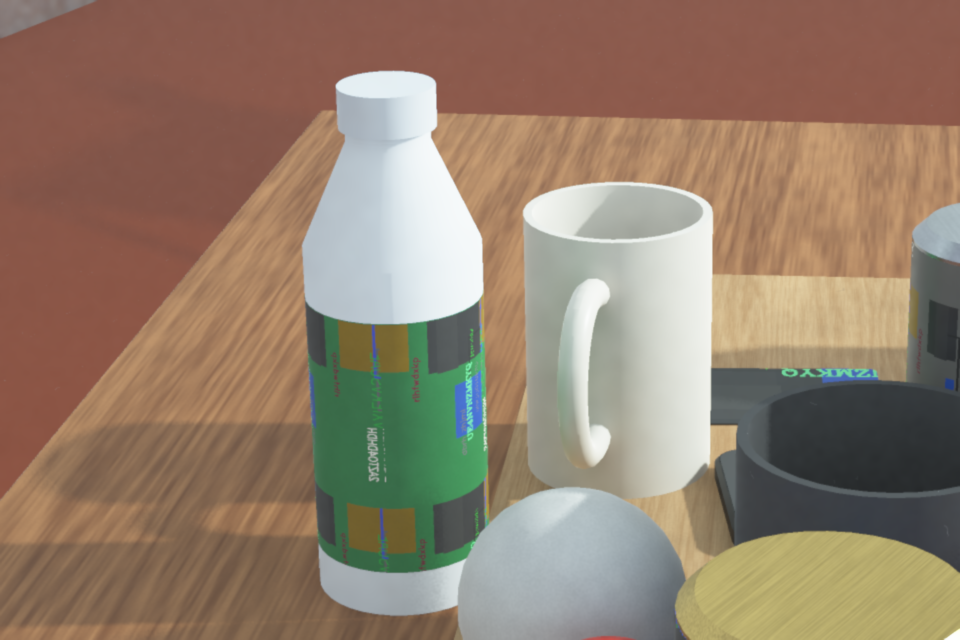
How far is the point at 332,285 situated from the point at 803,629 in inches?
10.54

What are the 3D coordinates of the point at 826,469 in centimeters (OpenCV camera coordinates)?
(10.0, 4.3, 68.9)

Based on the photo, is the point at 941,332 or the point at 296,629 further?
the point at 296,629

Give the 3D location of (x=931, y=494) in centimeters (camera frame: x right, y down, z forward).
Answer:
(11.6, 4.5, 61.2)

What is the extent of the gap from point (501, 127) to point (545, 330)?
0.45 m

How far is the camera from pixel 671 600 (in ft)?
2.19

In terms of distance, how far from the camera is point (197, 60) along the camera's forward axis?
3.99 m

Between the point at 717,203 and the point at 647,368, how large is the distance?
32.9cm

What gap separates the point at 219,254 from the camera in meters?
1.08

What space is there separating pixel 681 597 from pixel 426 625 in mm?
250

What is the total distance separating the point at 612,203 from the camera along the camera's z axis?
33.60 inches

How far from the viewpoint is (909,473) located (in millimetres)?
687

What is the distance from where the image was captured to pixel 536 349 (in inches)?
32.53

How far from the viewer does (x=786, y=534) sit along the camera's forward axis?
526 millimetres

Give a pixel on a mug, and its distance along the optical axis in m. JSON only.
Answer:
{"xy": [618, 337], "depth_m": 0.805}

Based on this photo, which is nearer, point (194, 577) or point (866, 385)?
point (866, 385)

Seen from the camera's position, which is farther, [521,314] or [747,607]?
[521,314]

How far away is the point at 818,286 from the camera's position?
3.341 feet
